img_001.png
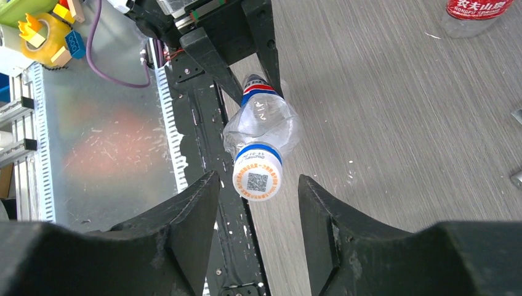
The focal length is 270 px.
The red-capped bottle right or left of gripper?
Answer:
right
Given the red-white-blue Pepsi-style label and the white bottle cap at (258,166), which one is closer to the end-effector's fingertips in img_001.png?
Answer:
the white bottle cap
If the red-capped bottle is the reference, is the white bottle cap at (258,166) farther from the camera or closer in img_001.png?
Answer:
closer
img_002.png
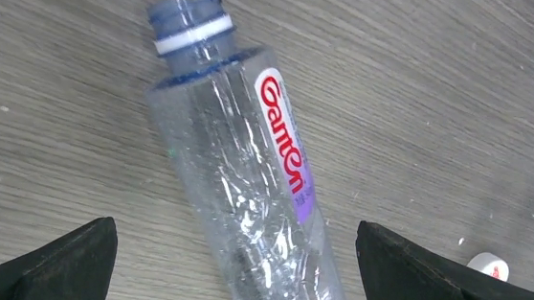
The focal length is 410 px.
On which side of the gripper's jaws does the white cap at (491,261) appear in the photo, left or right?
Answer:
right
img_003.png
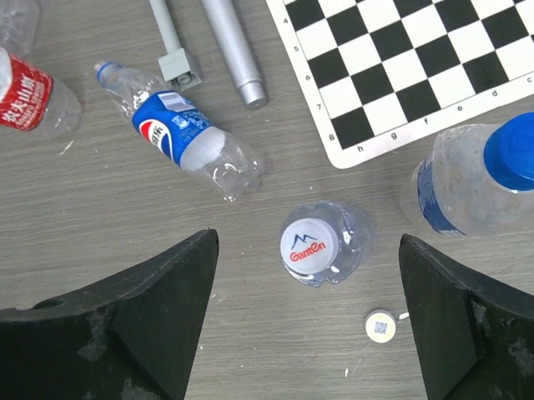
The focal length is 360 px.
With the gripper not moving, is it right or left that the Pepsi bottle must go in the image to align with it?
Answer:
right
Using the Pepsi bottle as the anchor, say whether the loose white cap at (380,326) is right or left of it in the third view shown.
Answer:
right
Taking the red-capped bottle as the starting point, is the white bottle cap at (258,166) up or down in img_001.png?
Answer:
down
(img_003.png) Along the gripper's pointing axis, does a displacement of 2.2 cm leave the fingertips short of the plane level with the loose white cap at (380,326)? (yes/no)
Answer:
yes
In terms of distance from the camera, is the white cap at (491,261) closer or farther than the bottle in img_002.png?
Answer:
farther
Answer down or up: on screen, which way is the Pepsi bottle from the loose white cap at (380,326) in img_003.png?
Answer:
up
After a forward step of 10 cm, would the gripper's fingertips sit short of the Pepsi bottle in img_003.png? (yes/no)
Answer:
yes
